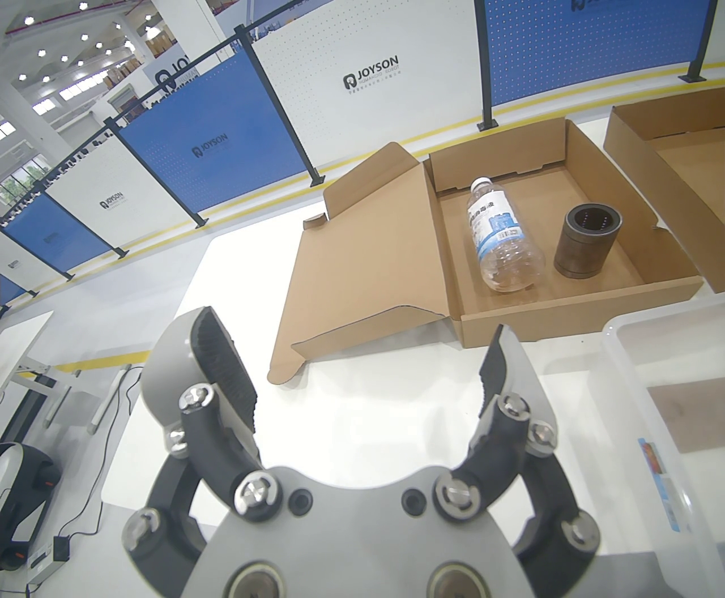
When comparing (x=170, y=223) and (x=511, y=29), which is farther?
(x=170, y=223)

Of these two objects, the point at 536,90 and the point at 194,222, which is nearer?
the point at 536,90

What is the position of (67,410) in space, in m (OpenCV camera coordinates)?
(-2.365, 0.811, 2.034)

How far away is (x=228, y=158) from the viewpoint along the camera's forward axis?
8.029ft

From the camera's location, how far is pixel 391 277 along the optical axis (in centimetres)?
34.6

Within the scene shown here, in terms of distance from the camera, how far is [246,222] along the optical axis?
265.4cm

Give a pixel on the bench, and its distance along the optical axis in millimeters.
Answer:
(397, 384), 320 millimeters

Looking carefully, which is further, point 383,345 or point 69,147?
point 69,147

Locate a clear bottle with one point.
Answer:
[498,237]

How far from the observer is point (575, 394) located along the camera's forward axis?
25.0cm

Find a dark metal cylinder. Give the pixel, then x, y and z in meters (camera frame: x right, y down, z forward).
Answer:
[586,239], at (0.233, -0.072, 0.264)

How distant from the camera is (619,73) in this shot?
5.389ft

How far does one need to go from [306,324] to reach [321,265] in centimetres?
11.7

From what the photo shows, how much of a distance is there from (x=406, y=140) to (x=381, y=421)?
8.165 feet

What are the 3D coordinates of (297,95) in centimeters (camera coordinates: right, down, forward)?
(-44.9, -163.5, 199.5)

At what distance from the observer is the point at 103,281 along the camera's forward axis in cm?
329.9

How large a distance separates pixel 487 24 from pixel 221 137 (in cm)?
215.3

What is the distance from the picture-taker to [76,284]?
367.9cm

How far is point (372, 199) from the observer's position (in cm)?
48.0

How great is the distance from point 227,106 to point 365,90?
1102 mm
